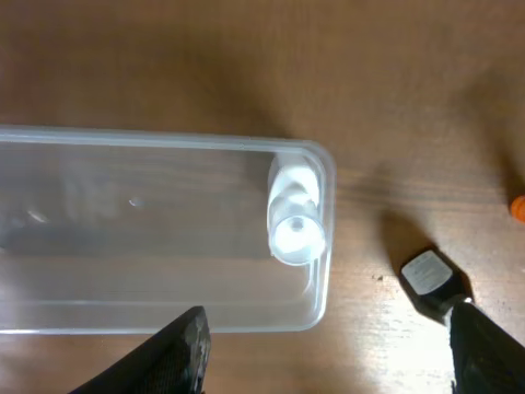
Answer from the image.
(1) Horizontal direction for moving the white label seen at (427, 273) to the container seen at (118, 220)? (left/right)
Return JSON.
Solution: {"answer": "left"}
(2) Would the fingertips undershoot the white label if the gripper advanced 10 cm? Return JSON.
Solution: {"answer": true}
